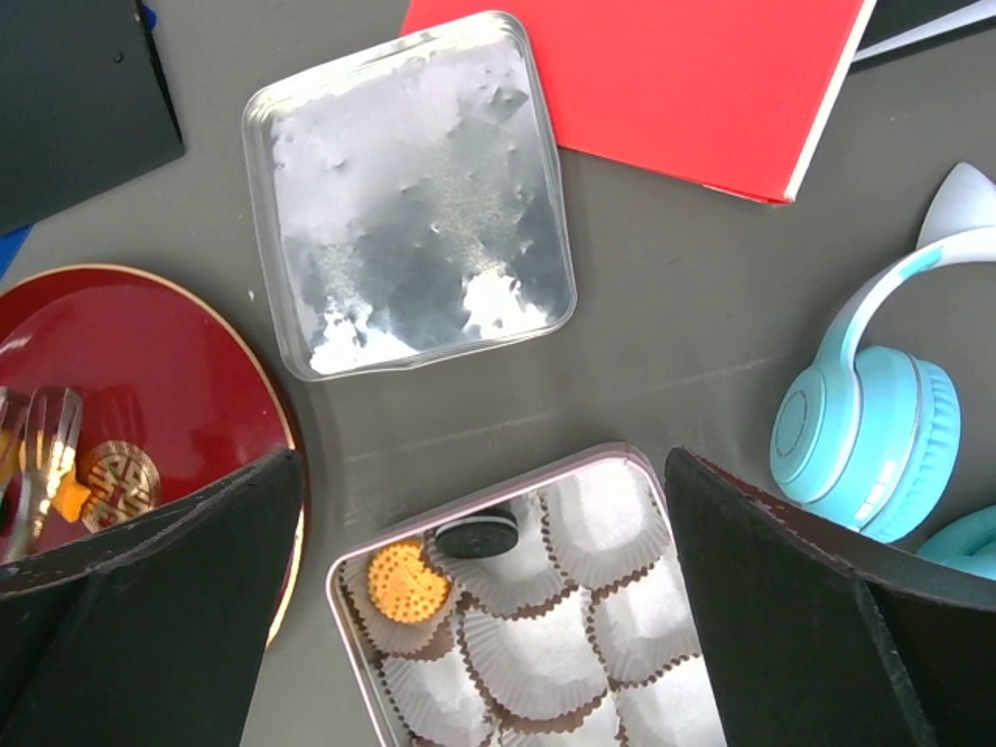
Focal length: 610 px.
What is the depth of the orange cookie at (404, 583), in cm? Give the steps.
Actual size ≈ 3.8 cm
Opposite edges: (376, 604), (426, 568)
Apparent size = √((426 − 376)² + (604 − 568)²) = 62 px
Depth = focal length × actual size ÷ apparent size = 610 × 3.8 ÷ 62 = 37.4 cm
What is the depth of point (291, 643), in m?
0.39
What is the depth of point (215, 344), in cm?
39.0
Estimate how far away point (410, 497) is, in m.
0.37
